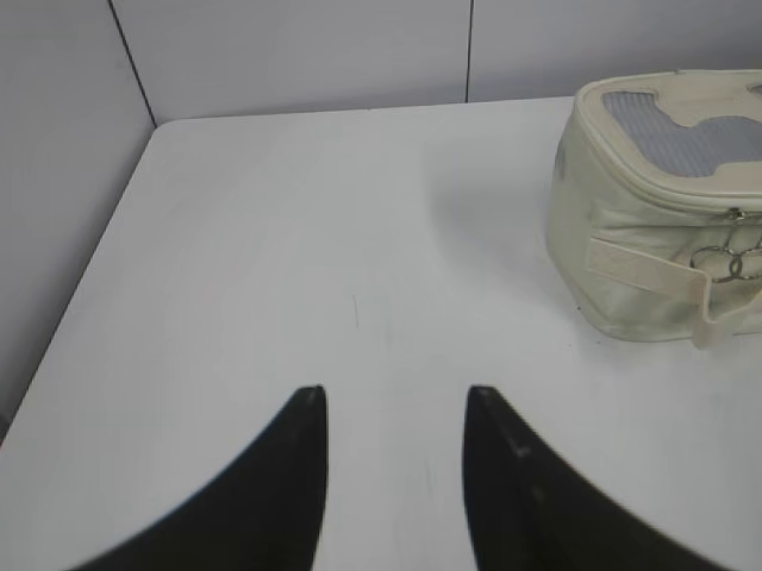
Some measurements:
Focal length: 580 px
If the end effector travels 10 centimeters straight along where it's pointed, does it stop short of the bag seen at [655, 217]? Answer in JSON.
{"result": true}
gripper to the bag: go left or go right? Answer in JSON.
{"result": "right"}
